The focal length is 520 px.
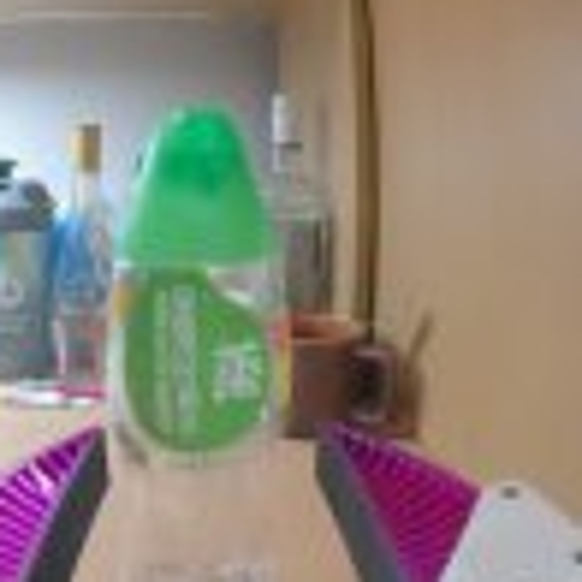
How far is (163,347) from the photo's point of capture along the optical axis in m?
0.145

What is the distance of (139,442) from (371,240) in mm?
393

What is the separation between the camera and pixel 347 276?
1.736ft

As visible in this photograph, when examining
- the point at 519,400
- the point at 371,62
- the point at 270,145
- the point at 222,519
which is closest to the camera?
the point at 222,519

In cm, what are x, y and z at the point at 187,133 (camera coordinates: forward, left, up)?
(15.4, 3.2, 4.9)

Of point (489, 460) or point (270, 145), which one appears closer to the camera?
point (489, 460)

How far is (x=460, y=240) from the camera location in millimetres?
377

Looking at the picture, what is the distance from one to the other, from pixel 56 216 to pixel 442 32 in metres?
0.420

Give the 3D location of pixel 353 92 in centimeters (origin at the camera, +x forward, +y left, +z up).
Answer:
(48.3, -6.6, 19.2)

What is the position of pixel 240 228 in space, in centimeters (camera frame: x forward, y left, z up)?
(15.1, 1.5, 1.8)

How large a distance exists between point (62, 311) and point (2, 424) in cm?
14.0

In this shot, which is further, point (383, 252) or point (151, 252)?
point (383, 252)

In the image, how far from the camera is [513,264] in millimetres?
319

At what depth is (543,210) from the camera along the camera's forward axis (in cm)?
28.7

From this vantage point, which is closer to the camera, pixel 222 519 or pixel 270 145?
pixel 222 519

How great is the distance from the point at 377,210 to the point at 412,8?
0.196 metres

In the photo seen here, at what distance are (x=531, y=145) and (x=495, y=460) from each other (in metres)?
0.212

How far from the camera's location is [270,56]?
0.768 m

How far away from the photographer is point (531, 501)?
100 mm

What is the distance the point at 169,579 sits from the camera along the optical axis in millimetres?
178

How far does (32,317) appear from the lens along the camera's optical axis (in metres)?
0.496

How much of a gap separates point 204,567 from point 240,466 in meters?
0.056

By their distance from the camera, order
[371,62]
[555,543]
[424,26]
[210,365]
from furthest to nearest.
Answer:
1. [371,62]
2. [424,26]
3. [210,365]
4. [555,543]
